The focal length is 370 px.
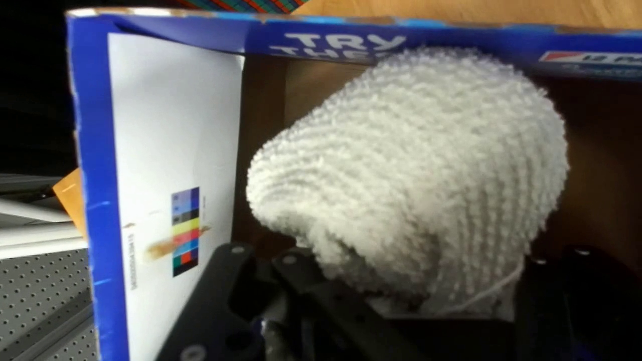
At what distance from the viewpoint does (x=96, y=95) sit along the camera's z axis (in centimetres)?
13.8

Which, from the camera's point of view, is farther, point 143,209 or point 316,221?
point 143,209

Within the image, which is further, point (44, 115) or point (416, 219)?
point (44, 115)

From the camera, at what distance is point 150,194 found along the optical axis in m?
0.173

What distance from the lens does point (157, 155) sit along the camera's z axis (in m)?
0.171

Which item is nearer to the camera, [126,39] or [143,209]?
[126,39]

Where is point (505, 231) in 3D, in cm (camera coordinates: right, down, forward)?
(5.4, 1.5, 10.9)

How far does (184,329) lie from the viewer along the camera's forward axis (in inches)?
3.47

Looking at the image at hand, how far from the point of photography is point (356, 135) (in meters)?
0.119

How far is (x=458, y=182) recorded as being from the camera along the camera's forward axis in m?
0.107

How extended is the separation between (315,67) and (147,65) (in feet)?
0.645

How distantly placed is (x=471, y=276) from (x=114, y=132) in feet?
0.468

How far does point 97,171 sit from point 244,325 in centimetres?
10.0

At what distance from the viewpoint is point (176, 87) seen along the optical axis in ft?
0.561

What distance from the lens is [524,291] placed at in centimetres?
9.6

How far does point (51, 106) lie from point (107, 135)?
35.1cm

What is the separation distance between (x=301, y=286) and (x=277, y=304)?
1.6 cm

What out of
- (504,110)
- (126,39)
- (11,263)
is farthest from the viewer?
(11,263)

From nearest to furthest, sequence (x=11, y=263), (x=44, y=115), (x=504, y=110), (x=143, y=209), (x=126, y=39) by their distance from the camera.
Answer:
(x=504, y=110) < (x=126, y=39) < (x=143, y=209) < (x=44, y=115) < (x=11, y=263)

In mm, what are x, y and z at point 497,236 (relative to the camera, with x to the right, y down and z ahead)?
(52, 16, 110)

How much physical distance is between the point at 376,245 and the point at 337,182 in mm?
23

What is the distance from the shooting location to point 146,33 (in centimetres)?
14.9

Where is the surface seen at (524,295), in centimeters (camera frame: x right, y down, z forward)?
(5.2, 2.9, 9.5)
